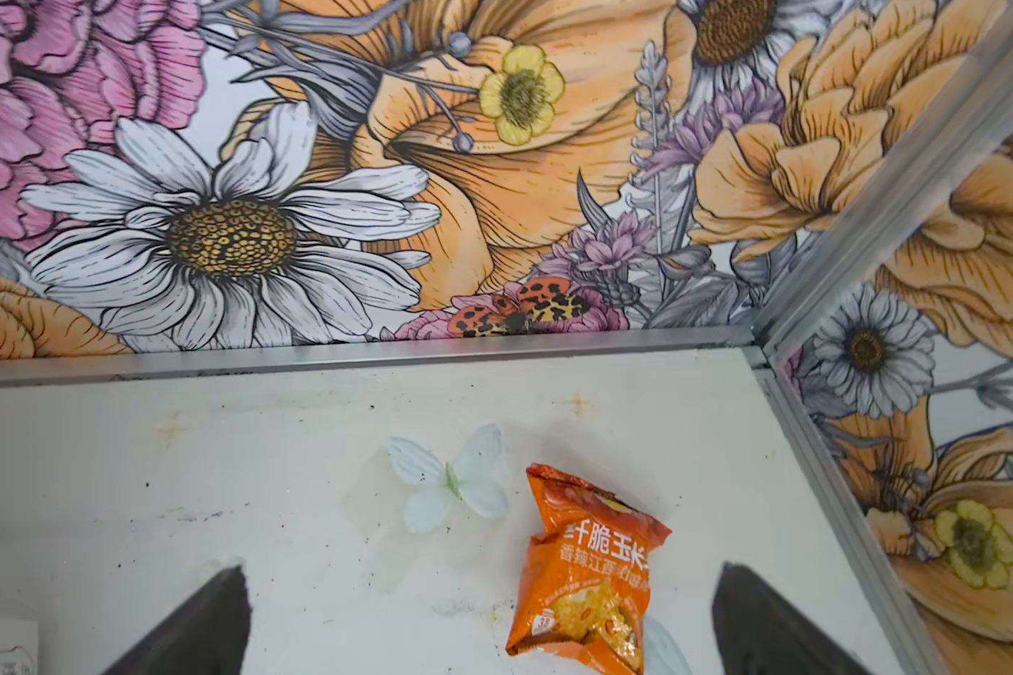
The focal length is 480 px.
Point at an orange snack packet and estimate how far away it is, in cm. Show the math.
Pixel: (584, 582)
Opposite edges: (522, 572), (649, 587)
Apparent size = sqrt((649 - 522)^2 + (587 - 572)^2) = 128 px
Actual size: about 9.2 cm
Distance from the camera = focal length * actual size / apparent size = 480 * 9.2 / 128 = 34.5 cm
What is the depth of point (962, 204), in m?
0.387
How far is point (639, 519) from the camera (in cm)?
36.2
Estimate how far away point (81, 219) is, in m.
0.364
